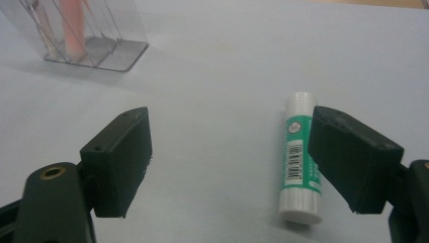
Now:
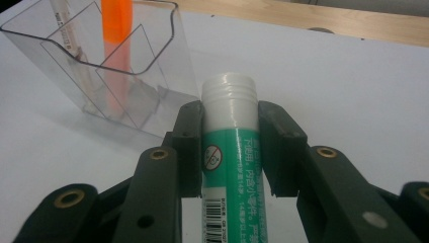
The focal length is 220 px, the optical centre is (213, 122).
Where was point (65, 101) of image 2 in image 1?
[27, 55]
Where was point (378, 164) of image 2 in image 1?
[283, 75]
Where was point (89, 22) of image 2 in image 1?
out of view
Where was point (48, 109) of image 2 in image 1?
[10, 61]
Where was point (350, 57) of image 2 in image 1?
[272, 13]
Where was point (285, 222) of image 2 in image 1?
[210, 113]
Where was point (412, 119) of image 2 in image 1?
[310, 48]
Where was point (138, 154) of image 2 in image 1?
[94, 84]
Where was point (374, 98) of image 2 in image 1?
[286, 37]
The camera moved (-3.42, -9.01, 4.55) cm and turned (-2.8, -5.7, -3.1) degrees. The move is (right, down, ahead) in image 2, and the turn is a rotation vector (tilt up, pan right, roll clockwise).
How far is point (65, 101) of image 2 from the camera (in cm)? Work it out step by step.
Same point in image 1: (27, 55)
Lens distortion: small
With the camera's turn undone = (27, 55) rotated by (2.8, 5.7, 3.1) degrees = (63, 40)
Parallax in y = 40 - 101 = -61 px
Pixels from centre = 40 - 122 = -82 px
Depth = (focal length * move down - pixels from centre * move ahead) / parallax = (220 * (-9.01) - (-82) * 4.55) / (-61) = (-1982.2 - (-373.1)) / (-61) = -1609.1 / (-61) = 26.4 cm
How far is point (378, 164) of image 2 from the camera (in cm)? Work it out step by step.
Same point in image 1: (283, 75)
Lens distortion: small
With the camera's turn undone = (283, 75) rotated by (2.8, 5.7, 3.1) degrees = (312, 66)
Parallax in y = 66 - 164 = -98 px
Pixels from centre = 66 - 122 = -56 px
Depth = (focal length * move down - pixels from centre * move ahead) / parallax = (220 * (-9.01) - (-56) * 4.55) / (-98) = (-1982.2 - (-254.8)) / (-98) = -1727.4 / (-98) = 17.6 cm
